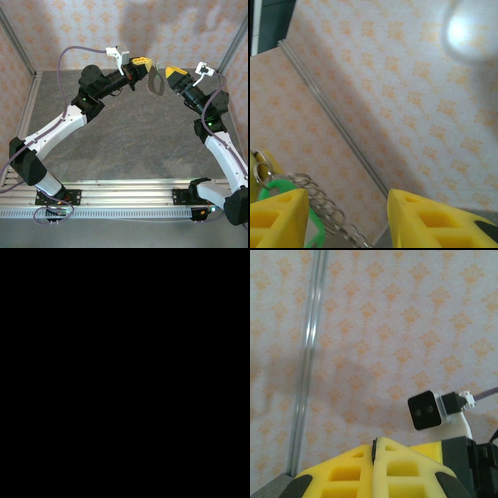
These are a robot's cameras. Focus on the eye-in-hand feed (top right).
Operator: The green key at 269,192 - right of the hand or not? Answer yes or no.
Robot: No
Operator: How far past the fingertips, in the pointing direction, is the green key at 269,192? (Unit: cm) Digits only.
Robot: 3.1
